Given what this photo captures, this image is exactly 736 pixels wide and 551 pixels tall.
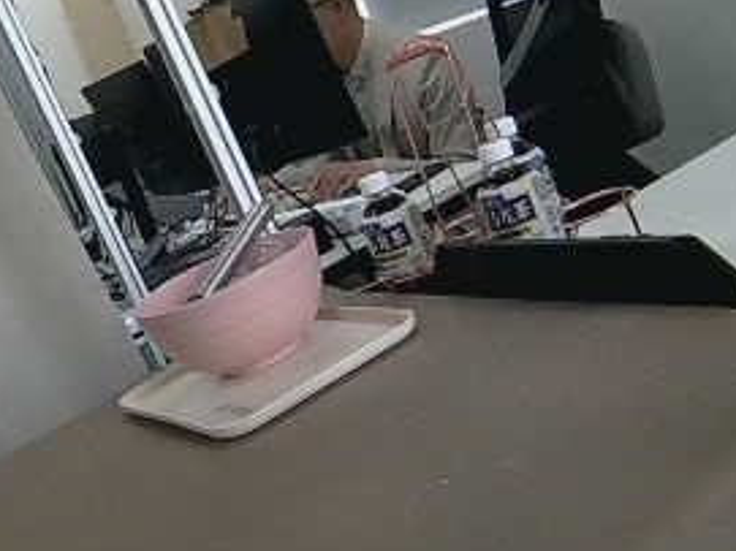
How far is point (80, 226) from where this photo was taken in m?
2.061

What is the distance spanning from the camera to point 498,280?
44.37 inches

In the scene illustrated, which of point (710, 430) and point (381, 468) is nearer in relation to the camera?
point (710, 430)

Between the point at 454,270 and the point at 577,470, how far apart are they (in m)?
0.461

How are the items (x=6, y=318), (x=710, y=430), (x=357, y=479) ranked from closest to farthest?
(x=710, y=430)
(x=357, y=479)
(x=6, y=318)

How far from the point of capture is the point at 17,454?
4.278ft

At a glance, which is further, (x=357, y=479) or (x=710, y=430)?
(x=357, y=479)

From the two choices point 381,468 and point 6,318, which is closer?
point 381,468

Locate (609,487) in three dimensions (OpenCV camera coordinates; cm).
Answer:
(12.8, 11.4, 70.7)

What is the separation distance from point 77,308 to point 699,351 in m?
1.328

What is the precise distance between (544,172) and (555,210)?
4.5 cm

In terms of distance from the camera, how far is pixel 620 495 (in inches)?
27.28

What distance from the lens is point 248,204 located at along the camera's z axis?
143.9 centimetres

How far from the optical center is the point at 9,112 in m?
1.939

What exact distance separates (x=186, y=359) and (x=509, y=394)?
0.415 m

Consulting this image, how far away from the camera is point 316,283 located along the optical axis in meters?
1.239

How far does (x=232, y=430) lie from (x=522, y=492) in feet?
1.201

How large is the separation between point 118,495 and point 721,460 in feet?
1.739

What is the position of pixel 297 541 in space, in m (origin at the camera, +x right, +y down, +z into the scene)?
(-0.045, 0.168, 0.801)

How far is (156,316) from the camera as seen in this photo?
1.187m

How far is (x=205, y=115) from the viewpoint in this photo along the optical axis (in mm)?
1424

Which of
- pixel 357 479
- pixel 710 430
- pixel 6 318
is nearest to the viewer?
pixel 710 430

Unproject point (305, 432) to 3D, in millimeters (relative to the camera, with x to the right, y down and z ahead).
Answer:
(-50, 124, 994)
